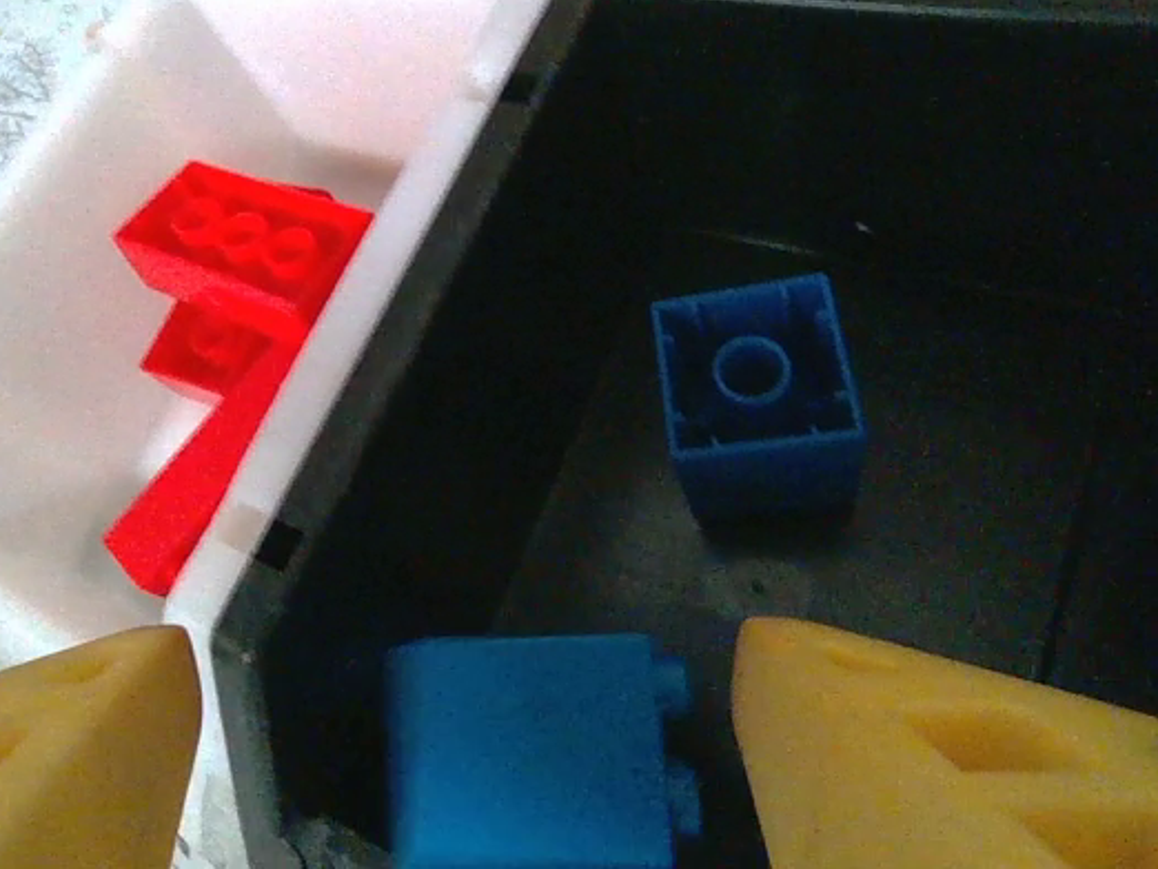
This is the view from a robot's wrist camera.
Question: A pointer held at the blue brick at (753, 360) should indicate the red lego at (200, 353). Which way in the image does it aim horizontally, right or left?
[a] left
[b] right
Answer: a

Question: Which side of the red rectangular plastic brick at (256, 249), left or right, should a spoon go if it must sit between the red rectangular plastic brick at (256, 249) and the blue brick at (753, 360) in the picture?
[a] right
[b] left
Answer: a

